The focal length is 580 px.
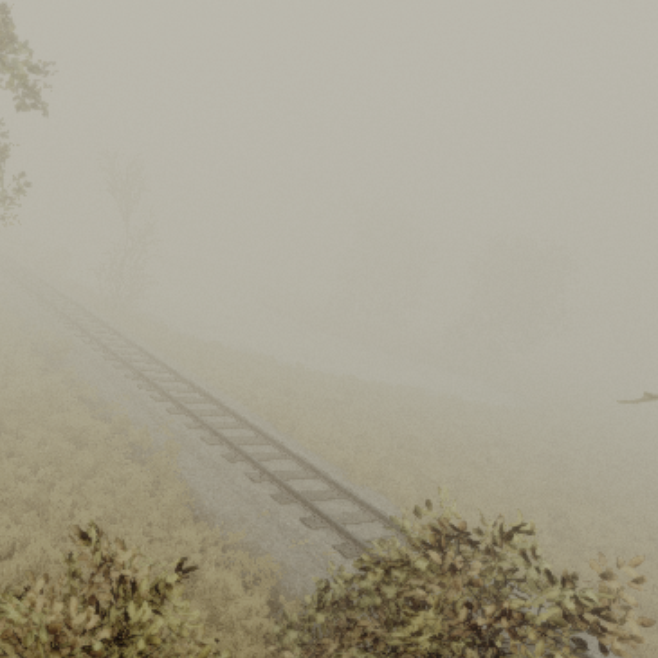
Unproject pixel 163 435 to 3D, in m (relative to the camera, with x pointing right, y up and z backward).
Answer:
(-4.33, -2.76, -14.40)

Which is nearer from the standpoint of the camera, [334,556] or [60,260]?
[334,556]

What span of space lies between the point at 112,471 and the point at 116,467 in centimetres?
64

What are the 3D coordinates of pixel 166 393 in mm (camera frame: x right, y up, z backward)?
(-4916, -1959, -16735)

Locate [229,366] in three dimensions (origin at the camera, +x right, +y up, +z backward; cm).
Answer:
(-443, -166, -2477)

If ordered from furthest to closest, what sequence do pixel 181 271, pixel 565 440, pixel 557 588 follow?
1. pixel 181 271
2. pixel 565 440
3. pixel 557 588

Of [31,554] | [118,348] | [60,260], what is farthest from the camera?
[60,260]

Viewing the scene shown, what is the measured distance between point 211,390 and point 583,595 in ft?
50.3

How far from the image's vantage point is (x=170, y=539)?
422 inches

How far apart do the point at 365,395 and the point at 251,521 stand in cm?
1658

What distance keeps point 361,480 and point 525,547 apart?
8975 millimetres

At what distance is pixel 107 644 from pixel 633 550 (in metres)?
16.9

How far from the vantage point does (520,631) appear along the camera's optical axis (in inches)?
280

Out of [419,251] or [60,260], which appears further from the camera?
[419,251]

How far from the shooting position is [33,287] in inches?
1127

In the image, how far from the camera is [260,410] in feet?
64.0

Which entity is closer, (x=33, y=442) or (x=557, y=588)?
(x=557, y=588)

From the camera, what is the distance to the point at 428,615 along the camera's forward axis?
19.0 ft

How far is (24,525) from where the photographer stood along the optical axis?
30.0ft
